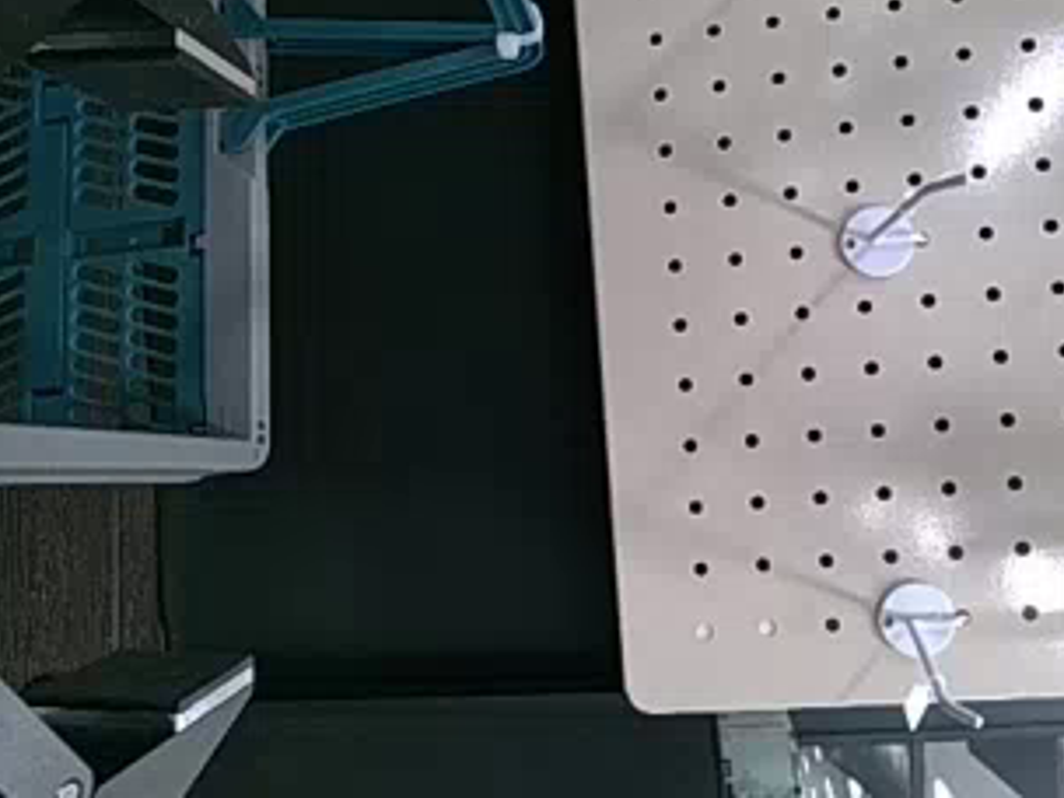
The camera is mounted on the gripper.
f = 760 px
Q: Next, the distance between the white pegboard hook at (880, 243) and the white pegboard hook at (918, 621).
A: 17.3 cm
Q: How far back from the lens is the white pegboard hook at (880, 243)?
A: 35.1 cm
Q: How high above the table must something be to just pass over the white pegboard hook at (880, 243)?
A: 7.8 cm
